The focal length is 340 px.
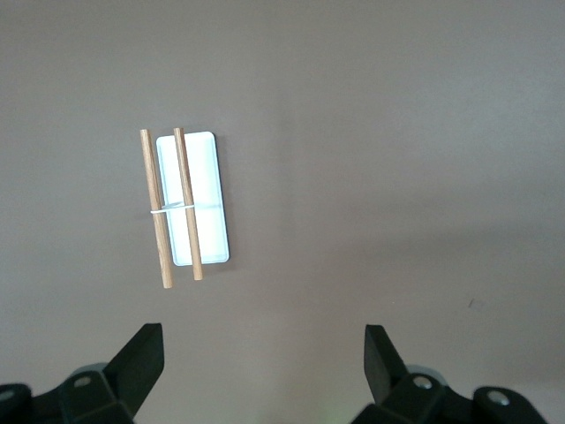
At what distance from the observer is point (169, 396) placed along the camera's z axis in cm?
68.9

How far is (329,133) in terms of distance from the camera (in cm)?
61.5

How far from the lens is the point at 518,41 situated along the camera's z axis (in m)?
0.585

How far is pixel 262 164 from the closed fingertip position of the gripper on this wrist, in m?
0.488

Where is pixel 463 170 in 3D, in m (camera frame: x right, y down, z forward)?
(0.322, -0.081, 0.614)

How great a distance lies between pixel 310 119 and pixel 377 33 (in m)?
0.187

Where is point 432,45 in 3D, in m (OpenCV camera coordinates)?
(0.256, -0.296, 0.591)

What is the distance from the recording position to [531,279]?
2.075 ft

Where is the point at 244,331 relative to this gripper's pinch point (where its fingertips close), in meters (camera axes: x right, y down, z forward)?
(-0.068, 0.164, 0.502)

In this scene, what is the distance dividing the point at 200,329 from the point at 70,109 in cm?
48.1

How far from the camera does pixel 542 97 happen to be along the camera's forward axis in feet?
1.948

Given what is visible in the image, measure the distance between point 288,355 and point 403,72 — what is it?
566 mm

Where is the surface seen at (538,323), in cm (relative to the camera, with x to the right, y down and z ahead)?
(48.0, 20.4, 64.2)

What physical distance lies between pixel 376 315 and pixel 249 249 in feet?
0.897

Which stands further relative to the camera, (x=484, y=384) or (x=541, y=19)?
(x=484, y=384)

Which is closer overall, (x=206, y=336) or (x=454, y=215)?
(x=454, y=215)

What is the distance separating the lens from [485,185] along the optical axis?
0.615m

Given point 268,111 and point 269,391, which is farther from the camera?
point 269,391

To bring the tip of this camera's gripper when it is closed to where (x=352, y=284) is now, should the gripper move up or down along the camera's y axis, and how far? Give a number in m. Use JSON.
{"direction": "down", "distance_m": 0.068}

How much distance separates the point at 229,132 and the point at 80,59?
300 mm

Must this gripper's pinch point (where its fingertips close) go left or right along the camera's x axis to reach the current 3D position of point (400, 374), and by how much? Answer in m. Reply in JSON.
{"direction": "right", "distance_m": 0.049}

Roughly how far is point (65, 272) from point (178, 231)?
0.246m

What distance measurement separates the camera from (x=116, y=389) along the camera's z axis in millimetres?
113

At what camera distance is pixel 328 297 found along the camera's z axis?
651mm

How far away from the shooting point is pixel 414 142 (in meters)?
0.611
